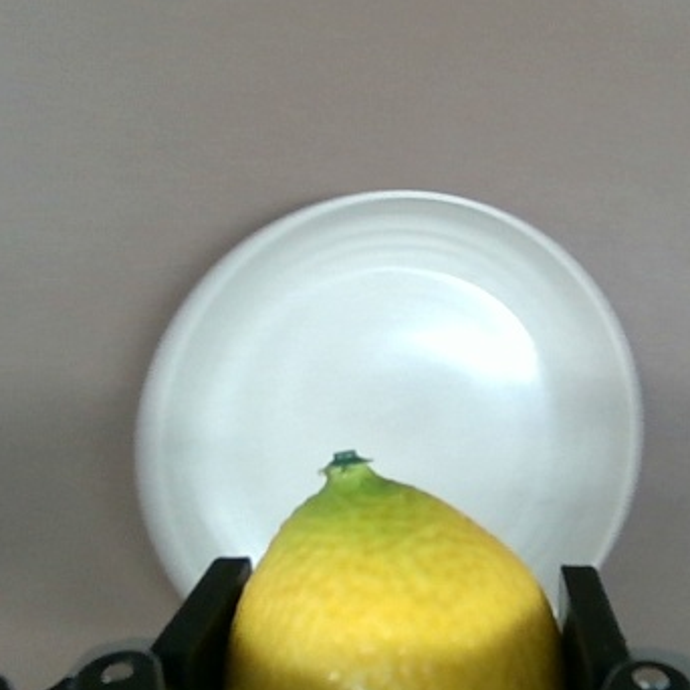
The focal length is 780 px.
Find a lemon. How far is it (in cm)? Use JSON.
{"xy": [396, 638], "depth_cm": 11.7}
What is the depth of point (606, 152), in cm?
34.7
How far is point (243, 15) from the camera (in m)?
0.304
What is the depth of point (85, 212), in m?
0.292
